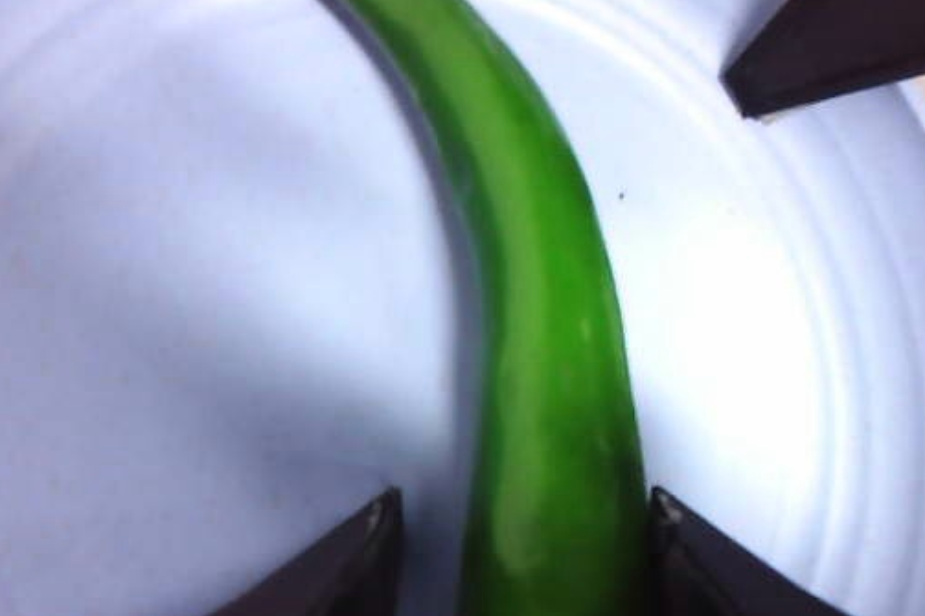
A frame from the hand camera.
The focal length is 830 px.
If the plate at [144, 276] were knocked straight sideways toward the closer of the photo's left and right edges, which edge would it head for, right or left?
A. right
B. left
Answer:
B
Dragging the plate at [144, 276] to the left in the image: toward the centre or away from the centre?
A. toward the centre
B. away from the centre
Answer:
B
